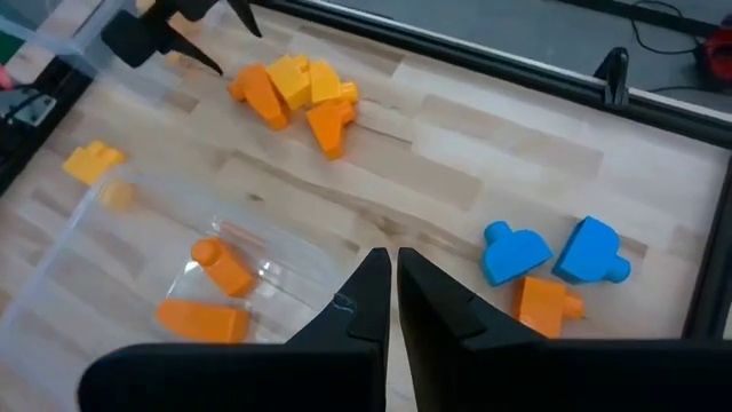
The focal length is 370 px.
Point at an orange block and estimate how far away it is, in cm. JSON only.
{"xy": [212, 253], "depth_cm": 40.7}
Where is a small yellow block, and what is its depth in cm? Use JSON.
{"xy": [93, 159], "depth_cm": 50.3}
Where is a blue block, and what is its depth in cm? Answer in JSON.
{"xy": [517, 250], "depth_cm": 37.6}
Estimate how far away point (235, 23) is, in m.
0.586
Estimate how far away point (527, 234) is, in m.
0.380
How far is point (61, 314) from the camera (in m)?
0.467
